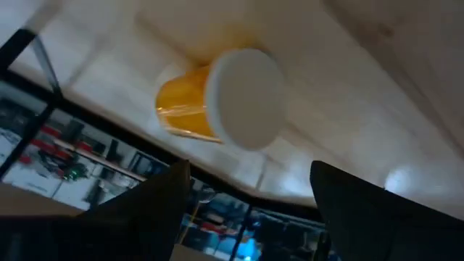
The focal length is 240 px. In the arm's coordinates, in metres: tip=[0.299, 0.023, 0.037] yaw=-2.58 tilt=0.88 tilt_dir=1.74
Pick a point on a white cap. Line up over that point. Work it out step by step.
White cap: at (243, 93)
Spot straight below the gripper: (285, 104)
Error right in the image ≈ -0.018 m
Error up in the image ≈ 0.016 m
Image right, in the arm's axes = (cos(yaw), sin(yaw)) = (cos(-2.58), sin(-2.58)) = (-0.846, -0.533)
Image up, in the arm's axes = (-sin(yaw), cos(yaw)) = (0.533, -0.846)
Move = error right * image right + error up * image up = -0.018 * (-0.846, -0.533) + 0.016 * (0.533, -0.846) = (0.024, -0.004) m
Target = tip + move = (0.299, 0.023) + (0.024, -0.004) = (0.323, 0.019) m
Length of the move = sqrt(0.024^2 + (-0.004)^2) = 0.024 m
Lined up before moving (within 0.02 m)? 0.024 >= 0.02, so no
